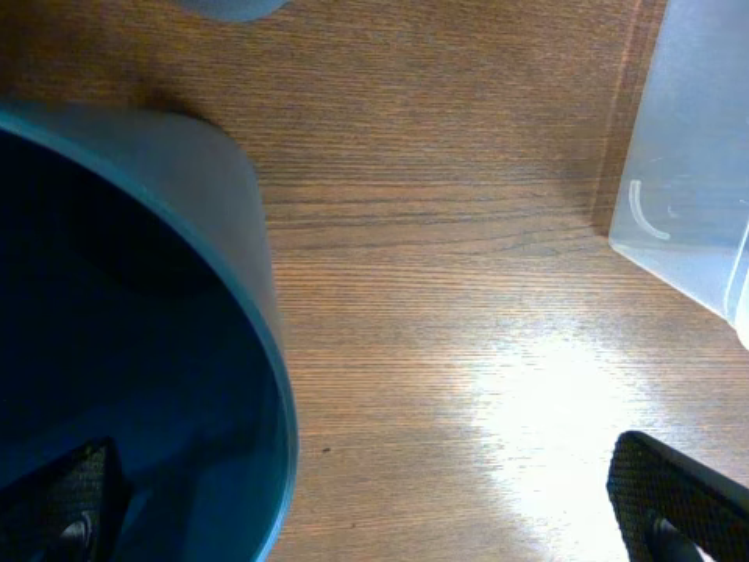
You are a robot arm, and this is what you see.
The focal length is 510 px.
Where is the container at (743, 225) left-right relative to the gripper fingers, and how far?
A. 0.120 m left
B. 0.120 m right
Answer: B
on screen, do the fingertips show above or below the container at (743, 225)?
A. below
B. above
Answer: A
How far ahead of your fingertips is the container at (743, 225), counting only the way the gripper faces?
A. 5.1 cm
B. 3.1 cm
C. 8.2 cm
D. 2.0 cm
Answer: C
